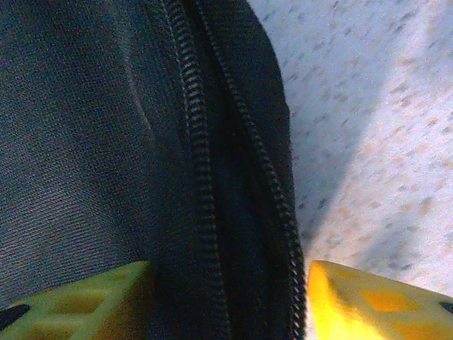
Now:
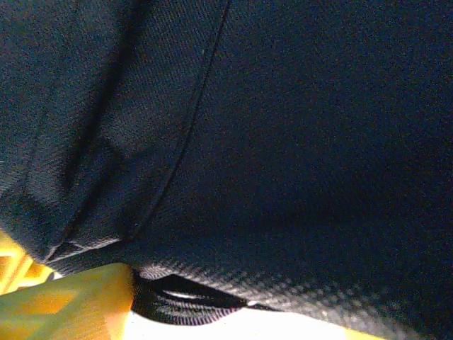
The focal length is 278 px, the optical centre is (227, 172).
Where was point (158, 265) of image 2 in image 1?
moved
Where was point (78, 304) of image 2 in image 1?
on the gripper
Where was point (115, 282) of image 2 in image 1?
on the gripper
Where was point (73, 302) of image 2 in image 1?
on the gripper
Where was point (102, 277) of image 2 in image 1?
on the gripper
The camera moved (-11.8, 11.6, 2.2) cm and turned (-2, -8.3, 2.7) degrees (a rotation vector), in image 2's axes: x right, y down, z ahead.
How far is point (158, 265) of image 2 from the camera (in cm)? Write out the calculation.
In image 1: it moved, so can't triangulate
Estimated depth ≈ 9.0 cm
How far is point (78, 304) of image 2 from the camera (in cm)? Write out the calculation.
In image 1: it moves with the camera, so can't triangulate
Estimated depth ≈ 6.4 cm
